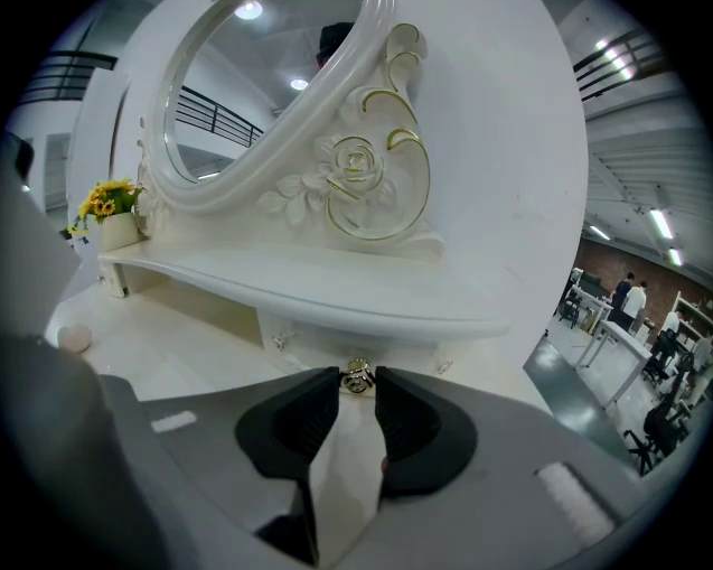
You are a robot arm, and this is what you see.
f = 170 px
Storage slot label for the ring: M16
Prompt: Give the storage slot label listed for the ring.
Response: The ring's storage slot label is M16.

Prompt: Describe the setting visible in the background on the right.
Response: an indoor workspace with desks and chairs

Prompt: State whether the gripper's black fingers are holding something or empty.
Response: holding something

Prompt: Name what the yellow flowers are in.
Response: a white pot

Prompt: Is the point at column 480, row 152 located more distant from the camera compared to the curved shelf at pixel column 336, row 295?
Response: Yes.

